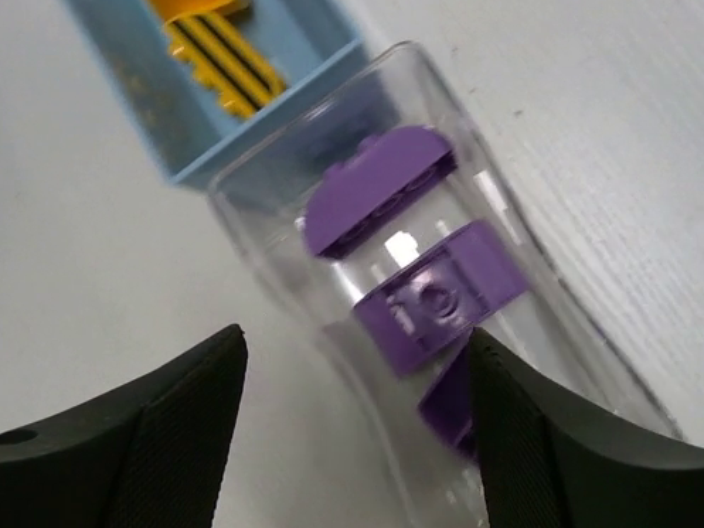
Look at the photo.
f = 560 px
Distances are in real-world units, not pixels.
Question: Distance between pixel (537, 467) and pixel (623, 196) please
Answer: Approximately 6.1 inches.

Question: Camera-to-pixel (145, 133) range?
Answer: Approximately 6.9 inches.

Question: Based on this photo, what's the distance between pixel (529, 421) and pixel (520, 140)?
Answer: Approximately 6.0 inches.

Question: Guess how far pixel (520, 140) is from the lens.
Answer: Approximately 8.6 inches.

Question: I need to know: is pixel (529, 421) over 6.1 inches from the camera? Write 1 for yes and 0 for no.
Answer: 0

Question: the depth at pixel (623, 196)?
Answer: Approximately 8.1 inches.

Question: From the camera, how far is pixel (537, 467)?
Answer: Approximately 3.3 inches.

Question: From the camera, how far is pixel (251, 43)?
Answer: Approximately 9.6 inches.

